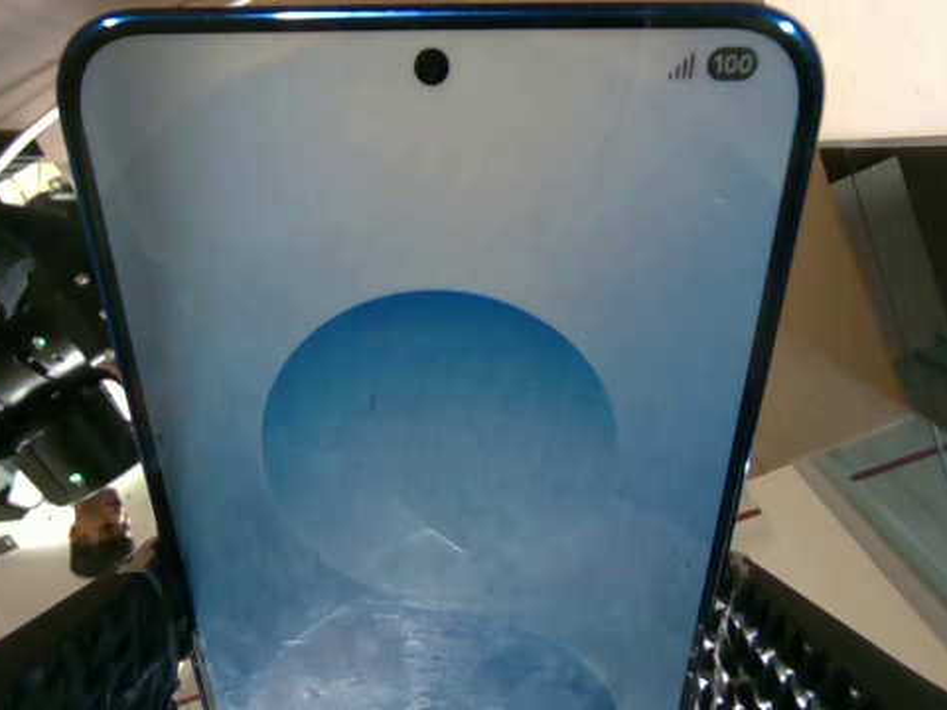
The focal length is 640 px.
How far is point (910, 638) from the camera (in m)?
2.36
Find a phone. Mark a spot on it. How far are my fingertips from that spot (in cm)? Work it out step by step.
Where the fingertips would meet: pixel (445, 582), depth ≈ 9.5 cm
Phone: pixel (442, 208), depth ≈ 6.5 cm
Forward = object depth − fingertip depth = 6.5 − 9.5 = -3.0 cm
Right of the fingertips ≈ 0.0 cm
Down from the fingertips ≈ -4.9 cm
Straight-line distance = √(forward² + right² + down²) = √((-3.0)² + 0.0² + (-4.9)²) = 5.7 cm
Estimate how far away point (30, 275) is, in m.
0.36
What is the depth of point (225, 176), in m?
0.07
